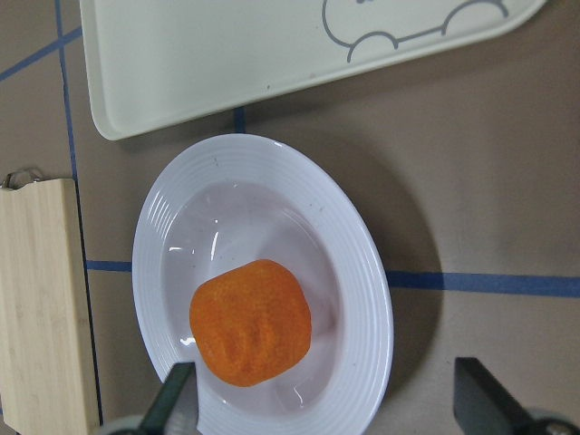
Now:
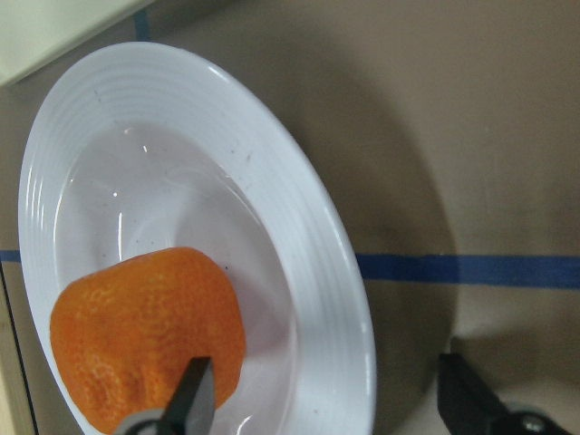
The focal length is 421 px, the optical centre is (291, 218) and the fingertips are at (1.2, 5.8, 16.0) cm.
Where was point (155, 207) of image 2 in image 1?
[240, 234]
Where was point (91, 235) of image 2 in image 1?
[188, 251]
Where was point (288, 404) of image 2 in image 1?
[337, 361]
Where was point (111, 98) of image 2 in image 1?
[226, 164]
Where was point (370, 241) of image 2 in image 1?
[389, 263]
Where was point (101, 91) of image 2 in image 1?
[219, 159]
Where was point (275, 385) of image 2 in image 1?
[326, 355]
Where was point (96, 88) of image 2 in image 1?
[216, 157]
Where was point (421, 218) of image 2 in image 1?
[421, 250]
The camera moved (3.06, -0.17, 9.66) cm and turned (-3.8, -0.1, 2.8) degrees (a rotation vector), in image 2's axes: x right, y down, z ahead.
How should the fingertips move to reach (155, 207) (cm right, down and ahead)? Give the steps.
Same point in image 1: (240, 234)
Lens distortion: small
Corrected for the turn = (240, 234) rotated by (3.8, 0.1, -2.8) degrees = (241, 209)
Shift in x = 241 − 155 = 86 px
Pixels from centre = 241 − 291 = -50 px
Depth = (focal length × move right − pixels from centre × move ahead) / shift = (421 × 3.06 − (-50) × 9.66) / 86 = (1288.26 − (-483)) / 86 = 1771.26 / 86 = 20.6 cm
Right of the camera = (x − centre x) × depth / focal length = (155 − 291) × 20.6 / 421 = -6.7 cm
Down from the camera = (y − centre y) × depth / focal length = (207 − 218) × 20.6 / 421 = -0.5 cm
Offset = (right, down, depth) − fingertips = (-6.7, -0.5, 20.6) − (1.2, 5.8, 16.0) = (-7.9, -6.3, 4.6) cm
Between the fingers? no
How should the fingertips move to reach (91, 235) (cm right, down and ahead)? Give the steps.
Same point in image 1: (188, 251)
Lens distortion: small
Corrected for the turn = (188, 251) rotated by (3.8, 0.1, -2.8) degrees = (190, 228)
Shift in x = 190 − 91 = 99 px
Pixels from centre = 190 − 291 = -101 px
Depth = (focal length × move right − pixels from centre × move ahead) / shift = (421 × 3.06 − (-101) × 9.66) / 99 = (1288.26 − (-975.66)) / 99 = 2263.92 / 99 = 22.9 cm
Right of the camera = (x − centre x) × depth / focal length = (91 − 291) × 22.9 / 421 = -10.9 cm
Down from the camera = (y − centre y) × depth / focal length = (235 − 218) × 22.9 / 421 = 0.9 cm
Offset = (right, down, depth) − fingertips = (-10.9, 0.9, 22.9) − (1.2, 5.8, 16.0) = (-12.1, -4.9, 6.9) cm
Between the fingers? no
